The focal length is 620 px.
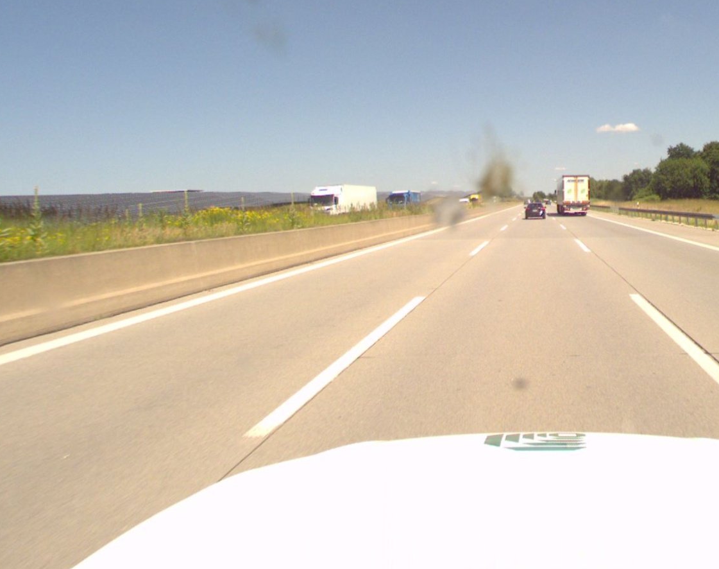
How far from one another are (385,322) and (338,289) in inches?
146

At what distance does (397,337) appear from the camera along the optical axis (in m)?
7.48

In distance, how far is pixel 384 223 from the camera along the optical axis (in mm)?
26026

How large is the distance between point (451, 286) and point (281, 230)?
6.81 metres

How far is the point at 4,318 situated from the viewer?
865cm

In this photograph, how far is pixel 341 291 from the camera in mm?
11637

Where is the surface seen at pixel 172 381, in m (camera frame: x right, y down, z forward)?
(-1.54, 0.81, 6.35)

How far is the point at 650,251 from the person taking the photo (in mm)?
16990

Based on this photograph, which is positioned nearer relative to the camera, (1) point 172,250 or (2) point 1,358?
(2) point 1,358

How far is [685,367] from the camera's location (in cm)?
522

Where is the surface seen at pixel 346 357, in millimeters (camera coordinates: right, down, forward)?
(-59, 704, 6696)

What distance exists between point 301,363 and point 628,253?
42.1 ft

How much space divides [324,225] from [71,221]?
380 inches

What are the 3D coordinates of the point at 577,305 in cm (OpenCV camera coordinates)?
(317, 34, 871)

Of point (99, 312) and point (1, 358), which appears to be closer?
point (1, 358)

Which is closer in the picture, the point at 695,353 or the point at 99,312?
the point at 695,353

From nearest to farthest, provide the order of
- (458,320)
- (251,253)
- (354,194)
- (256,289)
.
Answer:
(458,320), (256,289), (251,253), (354,194)

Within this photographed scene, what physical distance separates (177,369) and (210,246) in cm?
655

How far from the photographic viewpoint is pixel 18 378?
6.98 m

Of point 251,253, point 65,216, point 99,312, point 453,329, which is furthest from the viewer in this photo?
point 251,253

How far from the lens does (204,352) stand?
24.5 feet

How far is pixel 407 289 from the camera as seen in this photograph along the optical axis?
1148cm

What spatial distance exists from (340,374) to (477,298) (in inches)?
177
